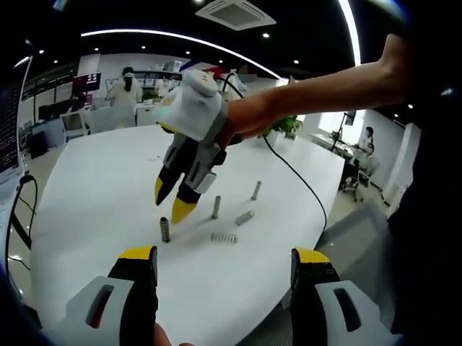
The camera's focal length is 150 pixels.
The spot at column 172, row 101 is 23.5cm above the table.
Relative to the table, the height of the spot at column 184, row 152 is 16.1cm.
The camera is 24.4cm above the table.
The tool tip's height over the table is 13.8cm.
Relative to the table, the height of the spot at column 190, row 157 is 15.2cm.
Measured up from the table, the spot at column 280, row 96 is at 26.7cm.
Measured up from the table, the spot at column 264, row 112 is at 23.7cm.
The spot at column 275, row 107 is 24.9cm above the table.
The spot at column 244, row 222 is 0.0cm above the table.
